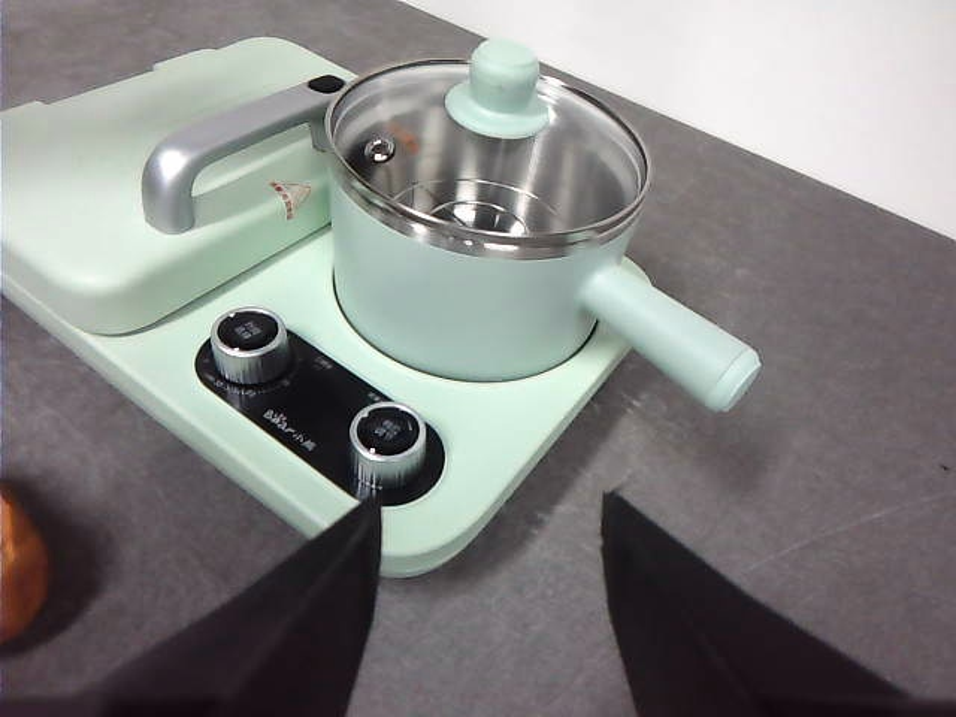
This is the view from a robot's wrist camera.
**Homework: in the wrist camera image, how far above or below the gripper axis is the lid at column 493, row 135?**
0.055 metres up.

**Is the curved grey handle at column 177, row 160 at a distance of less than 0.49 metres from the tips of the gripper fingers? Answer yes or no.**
Yes

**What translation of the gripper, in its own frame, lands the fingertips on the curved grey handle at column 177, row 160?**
0.147 metres left / 0.043 metres up / 0.224 metres forward.

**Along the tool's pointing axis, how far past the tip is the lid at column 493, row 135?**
About 0.214 metres.

